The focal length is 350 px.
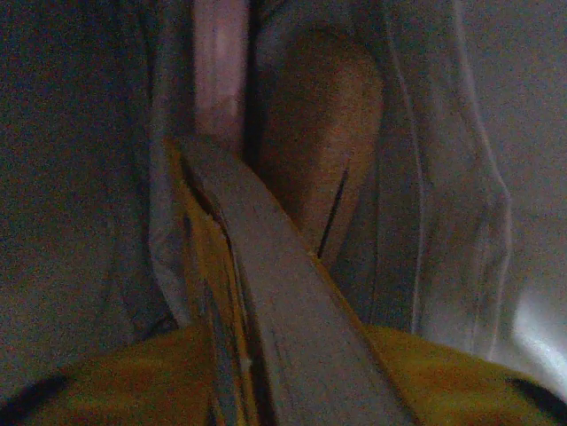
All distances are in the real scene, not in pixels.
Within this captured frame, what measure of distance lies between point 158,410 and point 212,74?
0.320 ft

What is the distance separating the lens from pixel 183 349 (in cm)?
7.5

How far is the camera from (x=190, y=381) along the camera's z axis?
6.7 cm

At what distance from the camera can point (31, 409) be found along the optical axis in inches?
2.17

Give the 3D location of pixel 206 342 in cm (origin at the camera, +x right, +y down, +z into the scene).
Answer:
(-1.9, 3.1, 8.0)

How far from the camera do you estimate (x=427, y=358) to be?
0.07 m

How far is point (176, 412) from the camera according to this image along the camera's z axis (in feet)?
0.20

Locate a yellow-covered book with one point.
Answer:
(266, 283)

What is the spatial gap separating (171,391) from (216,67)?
0.10 meters

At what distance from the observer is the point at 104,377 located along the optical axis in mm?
65

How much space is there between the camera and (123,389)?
2.47 inches

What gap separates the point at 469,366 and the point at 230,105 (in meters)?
0.10

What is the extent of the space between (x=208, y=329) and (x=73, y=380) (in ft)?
0.10

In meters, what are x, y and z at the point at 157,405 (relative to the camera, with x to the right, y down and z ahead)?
(-0.021, 0.032, 0.056)

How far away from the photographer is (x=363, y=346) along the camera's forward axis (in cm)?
6.3
